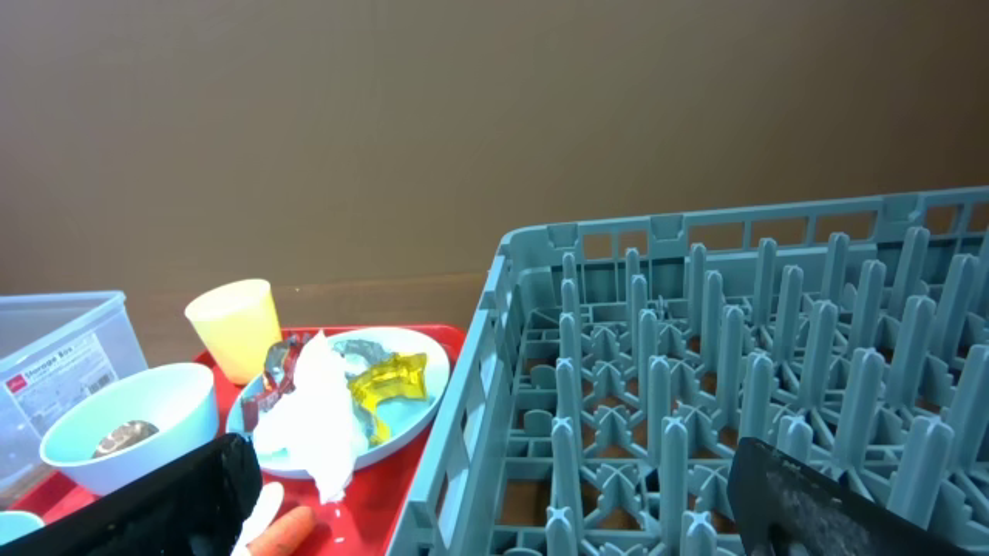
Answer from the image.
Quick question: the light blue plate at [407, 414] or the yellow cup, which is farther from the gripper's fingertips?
yellow cup
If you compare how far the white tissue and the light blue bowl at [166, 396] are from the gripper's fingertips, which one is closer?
white tissue
